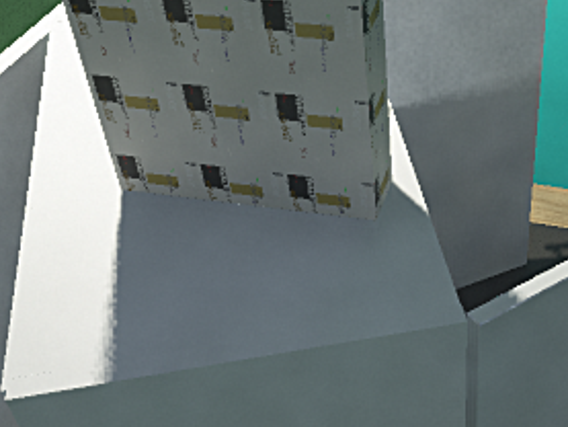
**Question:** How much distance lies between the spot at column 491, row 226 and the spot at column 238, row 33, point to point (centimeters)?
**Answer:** 69.9 centimetres or so.

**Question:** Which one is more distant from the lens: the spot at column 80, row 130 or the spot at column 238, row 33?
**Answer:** The spot at column 80, row 130 is the farther one.

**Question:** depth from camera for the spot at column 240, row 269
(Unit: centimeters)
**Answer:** About 64.0 centimetres.

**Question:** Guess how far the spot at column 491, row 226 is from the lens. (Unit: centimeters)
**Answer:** I'd say 122.2 centimetres.

